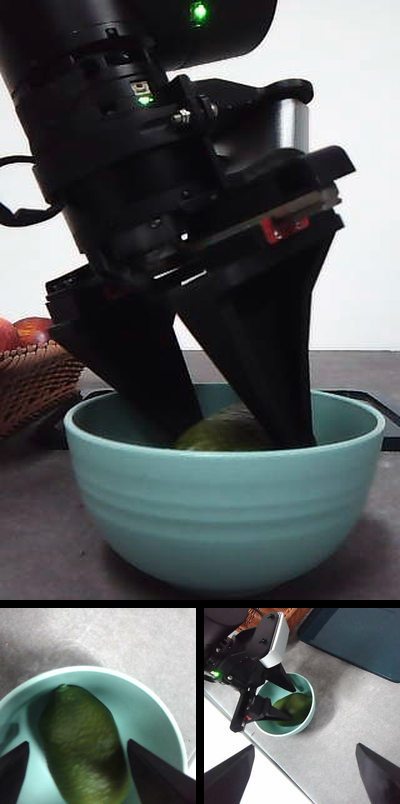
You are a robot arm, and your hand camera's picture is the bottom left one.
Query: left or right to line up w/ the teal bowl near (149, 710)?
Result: Right.
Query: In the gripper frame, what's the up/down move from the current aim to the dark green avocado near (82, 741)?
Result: 1.0 cm up.
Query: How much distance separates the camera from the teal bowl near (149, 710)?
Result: Approximately 12.7 cm.
